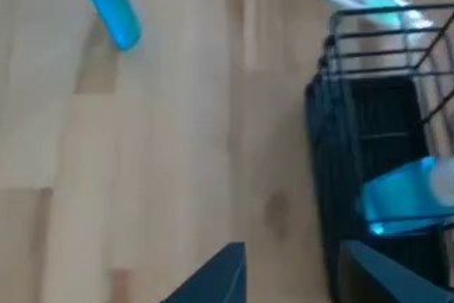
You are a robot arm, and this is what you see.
side shift to align with the small blue bottle seen at (423, 191) (inches; count right as positive) ... 3.1
axial distance tip to the small blue bottle seen at (423, 191) (inches) ... 5.1
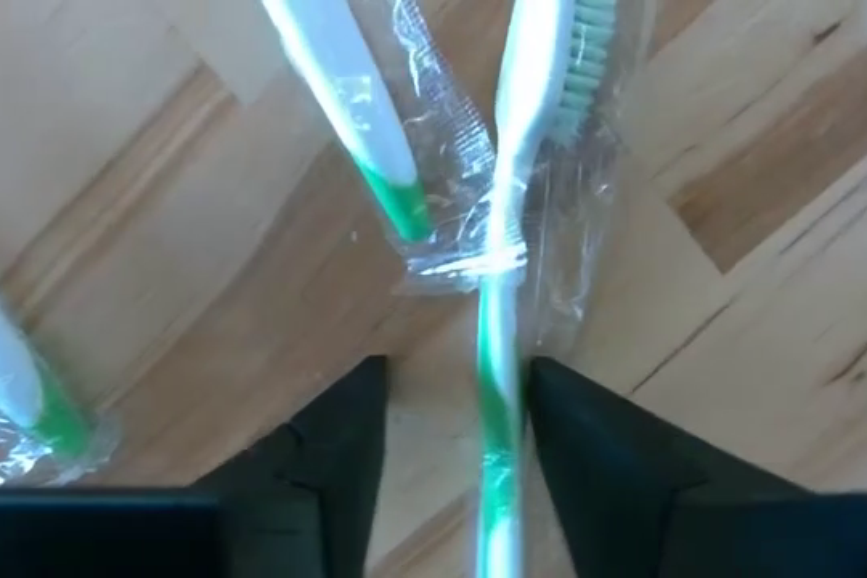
side shift to align with the wrapped green toothbrush seen at (506, 289) (inches; positive means right) ... 0.3
